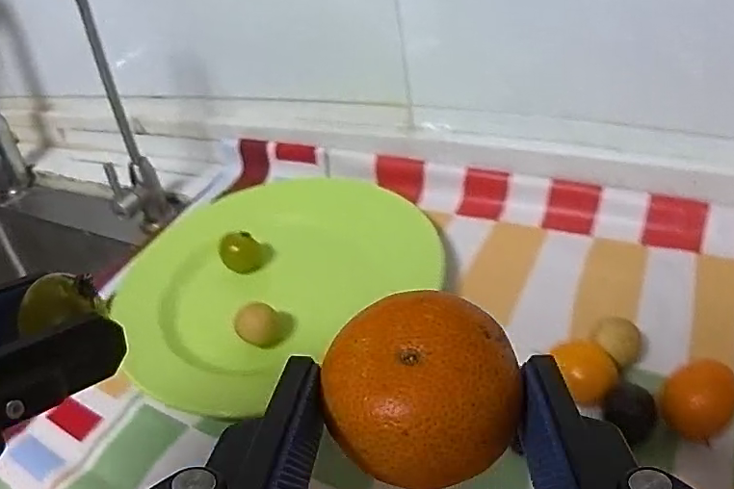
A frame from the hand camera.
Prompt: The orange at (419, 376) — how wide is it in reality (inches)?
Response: My estimate is 1.5 inches.

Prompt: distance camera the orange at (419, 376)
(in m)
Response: It's roughly 0.103 metres from the lens.

